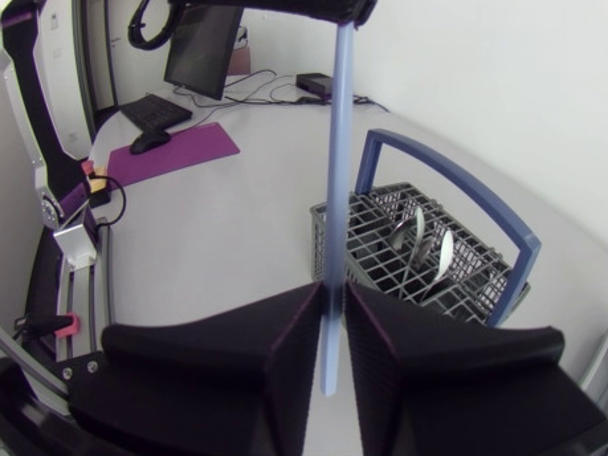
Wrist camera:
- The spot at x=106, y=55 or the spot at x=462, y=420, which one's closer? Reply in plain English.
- It looks like the spot at x=462, y=420 is nearer.
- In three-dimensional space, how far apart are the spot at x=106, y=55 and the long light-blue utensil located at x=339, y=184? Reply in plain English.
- I'd say 180.0 inches.
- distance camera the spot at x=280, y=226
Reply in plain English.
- I'd say 19.8 inches.
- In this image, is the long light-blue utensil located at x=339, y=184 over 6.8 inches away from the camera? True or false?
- False.
